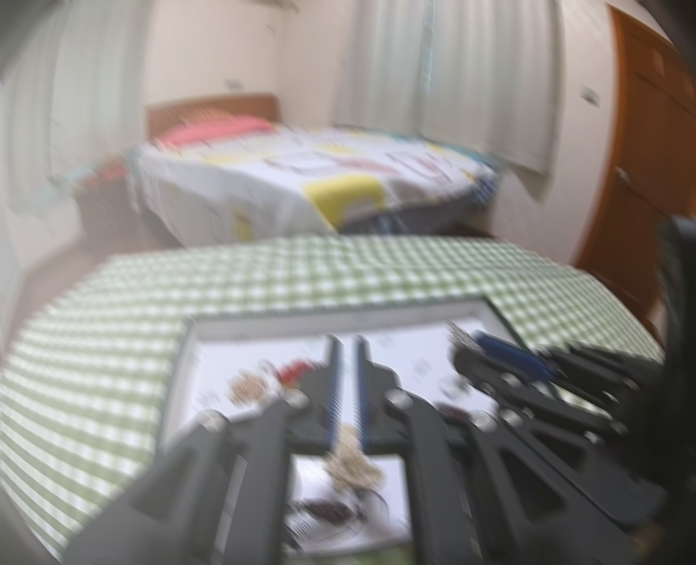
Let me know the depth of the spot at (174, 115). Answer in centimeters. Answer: 158.0 cm.
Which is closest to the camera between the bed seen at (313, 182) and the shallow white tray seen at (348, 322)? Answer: The shallow white tray.
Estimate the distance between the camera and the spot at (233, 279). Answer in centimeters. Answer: 33.8 cm.
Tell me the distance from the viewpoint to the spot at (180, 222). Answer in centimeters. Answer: 98.5 cm.
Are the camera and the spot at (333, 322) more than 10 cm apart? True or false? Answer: True.
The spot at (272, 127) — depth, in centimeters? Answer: 195.8 cm.
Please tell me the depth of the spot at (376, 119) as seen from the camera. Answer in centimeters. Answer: 169.6 cm.
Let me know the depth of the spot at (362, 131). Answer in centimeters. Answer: 183.2 cm.
